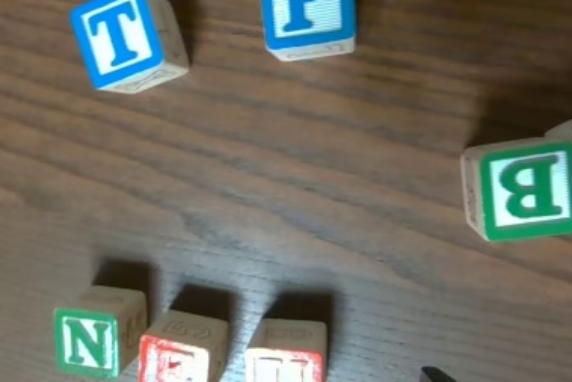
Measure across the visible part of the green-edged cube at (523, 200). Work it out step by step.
True size ≈ 3.2 cm
Edges: (517, 140), (528, 238)
Apparent size = √((528 − 517)² + (238 − 140)²) = 99 px
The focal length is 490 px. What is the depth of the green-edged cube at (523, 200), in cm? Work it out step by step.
Distance from the camera = focal length × true size / apparent size = 490 × 3.2 / 99 = 15.8 cm
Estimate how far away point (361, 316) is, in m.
0.211
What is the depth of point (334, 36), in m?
0.161
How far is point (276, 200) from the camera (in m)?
0.208
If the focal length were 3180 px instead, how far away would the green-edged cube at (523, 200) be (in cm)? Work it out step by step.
Distance from the camera = focal length × true size / apparent size = 3180 × 3.2 / 99 = 102.8 cm
